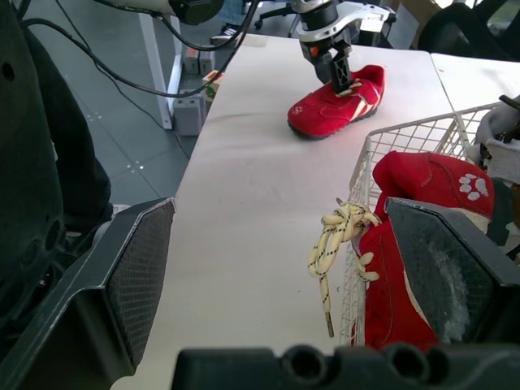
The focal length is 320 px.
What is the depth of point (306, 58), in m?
0.439
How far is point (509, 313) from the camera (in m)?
0.059
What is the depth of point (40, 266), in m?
0.267
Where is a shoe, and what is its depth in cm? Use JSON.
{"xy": [323, 111], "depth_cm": 42.5}
